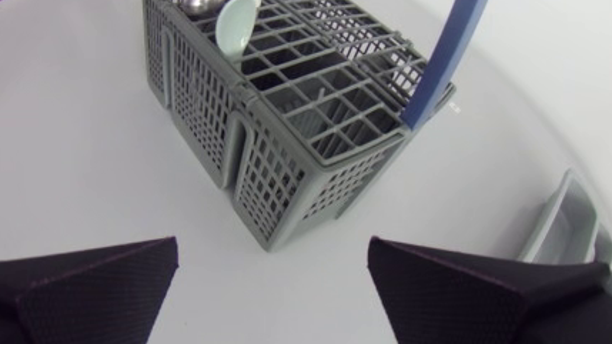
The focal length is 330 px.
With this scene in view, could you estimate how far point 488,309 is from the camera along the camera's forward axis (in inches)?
2.00

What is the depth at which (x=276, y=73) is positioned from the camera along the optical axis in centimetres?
16.5

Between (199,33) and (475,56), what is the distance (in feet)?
1.973

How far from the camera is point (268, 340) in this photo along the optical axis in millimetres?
199

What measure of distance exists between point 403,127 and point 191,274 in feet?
0.546

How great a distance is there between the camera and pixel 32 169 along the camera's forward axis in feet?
0.667

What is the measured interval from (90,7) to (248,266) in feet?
1.340

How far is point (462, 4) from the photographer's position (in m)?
0.118

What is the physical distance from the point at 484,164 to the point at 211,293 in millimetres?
353

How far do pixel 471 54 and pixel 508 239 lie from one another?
0.416m

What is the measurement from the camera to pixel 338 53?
0.190 m

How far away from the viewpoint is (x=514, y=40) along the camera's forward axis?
0.525 meters

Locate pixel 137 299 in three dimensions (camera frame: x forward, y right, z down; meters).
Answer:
(0.068, -0.041, 0.032)

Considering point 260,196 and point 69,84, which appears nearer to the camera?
point 260,196

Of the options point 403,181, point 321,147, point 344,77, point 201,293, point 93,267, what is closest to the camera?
point 93,267

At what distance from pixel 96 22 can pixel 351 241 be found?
401 millimetres

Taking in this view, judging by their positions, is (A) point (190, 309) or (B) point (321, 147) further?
(A) point (190, 309)

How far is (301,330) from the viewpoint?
0.689 feet

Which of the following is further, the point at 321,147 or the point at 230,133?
the point at 230,133

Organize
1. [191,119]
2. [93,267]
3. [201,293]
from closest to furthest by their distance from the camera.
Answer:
[93,267], [201,293], [191,119]

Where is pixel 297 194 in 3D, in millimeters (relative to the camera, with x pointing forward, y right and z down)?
(161, -4, 11)

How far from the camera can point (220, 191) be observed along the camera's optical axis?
25.1cm

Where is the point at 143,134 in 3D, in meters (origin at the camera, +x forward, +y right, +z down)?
(0.257, -0.141, -0.032)
